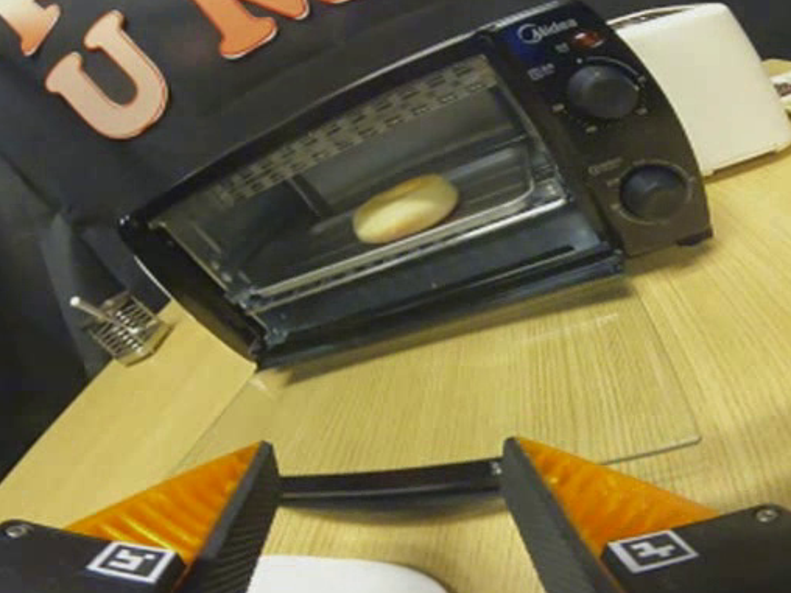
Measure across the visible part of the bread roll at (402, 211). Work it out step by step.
Actual size ≈ 7.7 cm
Endpoints: (355, 233), (455, 187)
Apparent size = √((455 − 355)² + (233 − 187)²) = 110 px
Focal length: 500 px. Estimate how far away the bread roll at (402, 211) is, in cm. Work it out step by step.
Depth = focal length × actual size / apparent size = 500 × 7.7 / 110 = 35.0 cm
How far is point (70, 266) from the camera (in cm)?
104.9
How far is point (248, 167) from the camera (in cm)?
28.6
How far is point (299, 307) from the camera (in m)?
0.391
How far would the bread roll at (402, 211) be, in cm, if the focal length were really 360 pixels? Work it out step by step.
Depth = focal length × actual size / apparent size = 360 × 7.7 / 110 = 25.2 cm
